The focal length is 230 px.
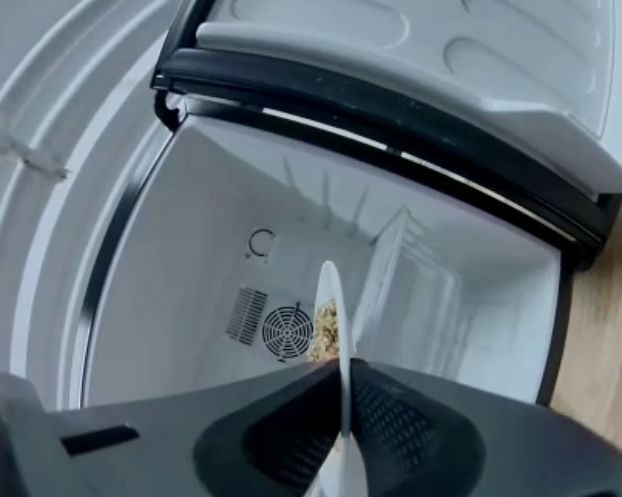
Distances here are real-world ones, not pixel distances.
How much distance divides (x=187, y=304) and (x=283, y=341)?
0.152 m

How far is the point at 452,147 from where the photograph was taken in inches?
5.23

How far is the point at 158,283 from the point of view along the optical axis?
0.241 m

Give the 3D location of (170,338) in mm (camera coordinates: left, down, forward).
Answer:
(191, 119, 287)

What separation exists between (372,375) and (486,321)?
26.1cm

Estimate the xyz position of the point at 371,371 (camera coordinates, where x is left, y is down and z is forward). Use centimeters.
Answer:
(-2.5, 5.4, 9.2)

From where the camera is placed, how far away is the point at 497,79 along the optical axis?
10.9 cm

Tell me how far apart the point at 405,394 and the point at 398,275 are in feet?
1.034

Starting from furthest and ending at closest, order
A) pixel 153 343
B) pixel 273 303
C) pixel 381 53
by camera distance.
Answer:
pixel 273 303, pixel 153 343, pixel 381 53

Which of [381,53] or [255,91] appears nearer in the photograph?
[381,53]

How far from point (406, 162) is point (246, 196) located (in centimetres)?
24.4

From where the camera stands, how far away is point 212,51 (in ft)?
0.476

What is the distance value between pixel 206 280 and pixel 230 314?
2.79 inches

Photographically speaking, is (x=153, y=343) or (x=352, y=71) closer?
(x=352, y=71)

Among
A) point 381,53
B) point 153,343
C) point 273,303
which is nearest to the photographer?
point 381,53

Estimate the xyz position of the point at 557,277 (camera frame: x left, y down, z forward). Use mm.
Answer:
(-253, 31, 161)

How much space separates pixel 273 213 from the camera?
1.253 ft

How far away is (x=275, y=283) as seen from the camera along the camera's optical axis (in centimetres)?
38.0

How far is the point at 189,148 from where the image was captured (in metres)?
0.218

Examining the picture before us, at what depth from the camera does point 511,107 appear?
9.9 cm

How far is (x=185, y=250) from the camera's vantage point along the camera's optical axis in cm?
27.6

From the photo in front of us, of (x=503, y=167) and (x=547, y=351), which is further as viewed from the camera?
(x=547, y=351)

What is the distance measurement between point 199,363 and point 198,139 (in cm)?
34.1
